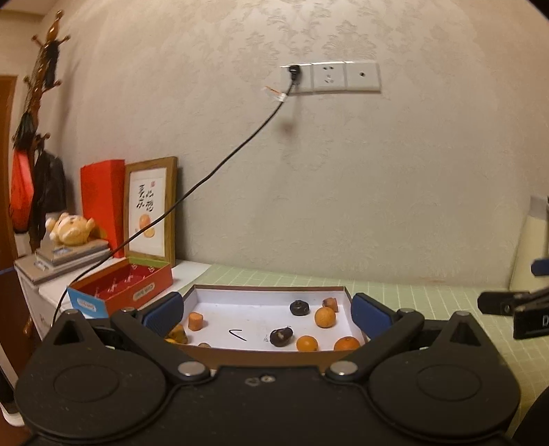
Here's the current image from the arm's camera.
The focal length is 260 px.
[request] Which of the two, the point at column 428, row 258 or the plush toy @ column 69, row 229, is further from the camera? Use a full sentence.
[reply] In this photo, of the point at column 428, row 258 and the plush toy @ column 69, row 229, the more distant one is the plush toy @ column 69, row 229.
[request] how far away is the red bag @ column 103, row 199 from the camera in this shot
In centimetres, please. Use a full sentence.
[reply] Along the camera's viewing axis, the red bag @ column 103, row 199 is 82.6 cm out.
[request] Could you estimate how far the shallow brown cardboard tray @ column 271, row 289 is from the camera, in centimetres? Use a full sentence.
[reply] The camera sees the shallow brown cardboard tray @ column 271, row 289 at a depth of 54.0 cm.
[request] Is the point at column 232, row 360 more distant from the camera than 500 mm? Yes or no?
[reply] no
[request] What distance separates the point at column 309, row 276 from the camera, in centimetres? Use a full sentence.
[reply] From the lens, the point at column 309, row 276 is about 72.1 cm away.
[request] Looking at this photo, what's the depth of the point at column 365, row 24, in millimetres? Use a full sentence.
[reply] The depth of the point at column 365, row 24 is 521 mm.
